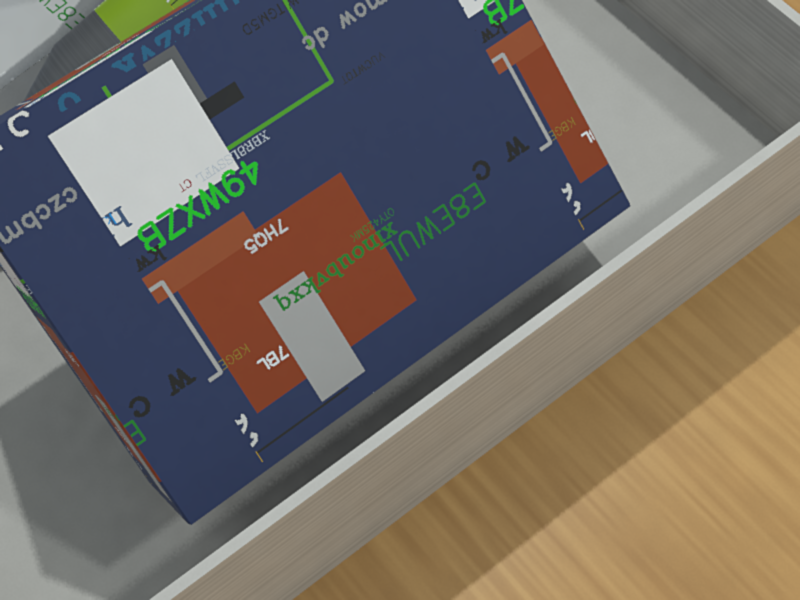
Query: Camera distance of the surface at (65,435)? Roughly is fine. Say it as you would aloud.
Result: Fifty-nine centimetres
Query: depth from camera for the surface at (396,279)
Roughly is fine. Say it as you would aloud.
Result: Fifty-three centimetres
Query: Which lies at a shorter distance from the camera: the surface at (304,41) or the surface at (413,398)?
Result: The surface at (304,41)
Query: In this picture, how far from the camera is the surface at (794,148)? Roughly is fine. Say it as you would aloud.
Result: Fifty-five centimetres
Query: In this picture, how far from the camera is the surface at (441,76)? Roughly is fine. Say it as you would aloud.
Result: Fifty-three centimetres
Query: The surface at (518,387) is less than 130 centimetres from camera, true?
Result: Yes
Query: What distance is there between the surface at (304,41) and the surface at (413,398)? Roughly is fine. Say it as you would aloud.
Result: Sixteen centimetres
